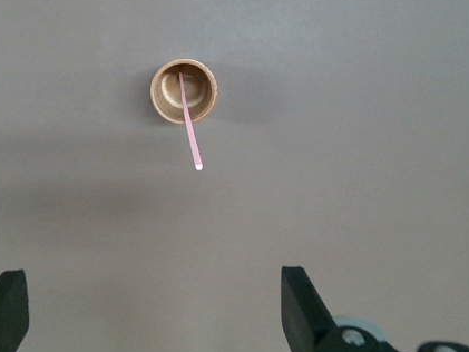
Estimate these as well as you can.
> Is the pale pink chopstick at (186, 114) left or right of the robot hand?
Right, judging by the image.
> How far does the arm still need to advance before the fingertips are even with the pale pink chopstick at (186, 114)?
That'd be 39.9 cm.
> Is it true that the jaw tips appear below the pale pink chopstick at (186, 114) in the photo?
Yes.
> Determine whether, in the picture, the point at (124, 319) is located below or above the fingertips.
The point at (124, 319) appears below the fingertips in the picture.
